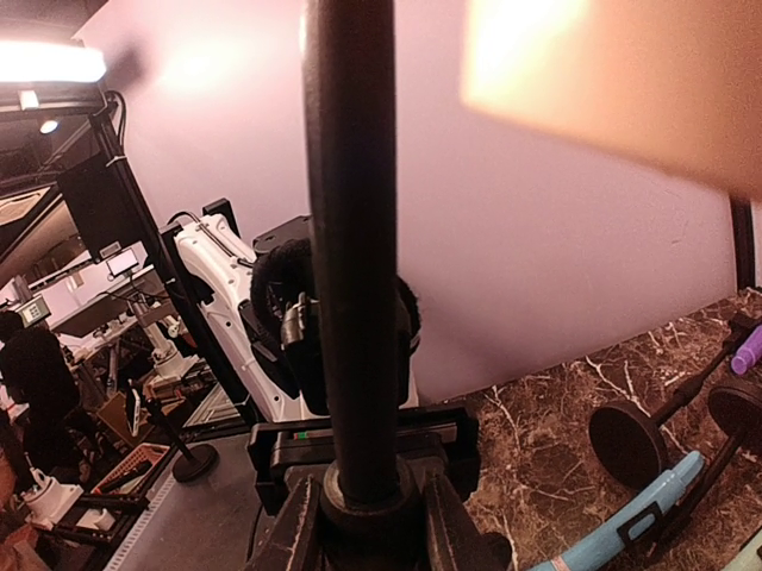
[INFO] claw alignment to the thick pole at <348, 70>: Left 0.3 cm / up 9.2 cm.
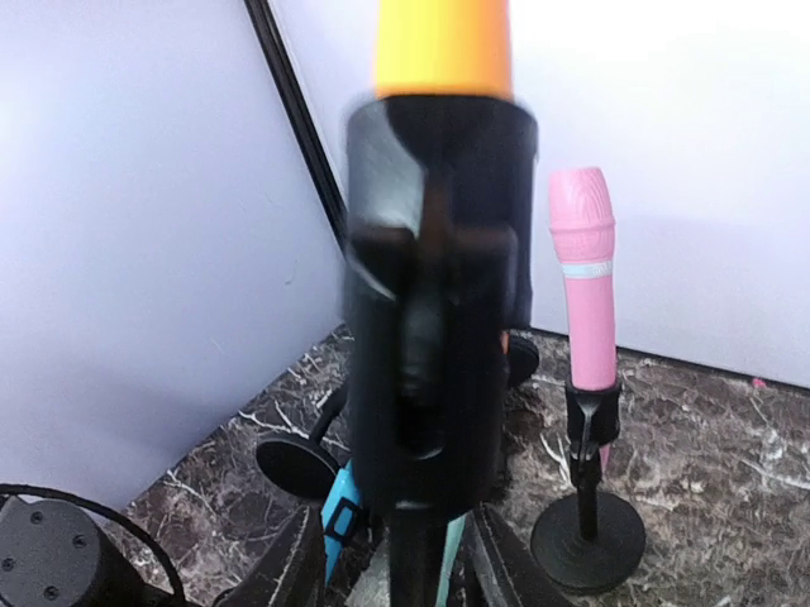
[INFO] claw alignment to the black stand at <589, 538>: Right 17.6 cm / down 24.5 cm.
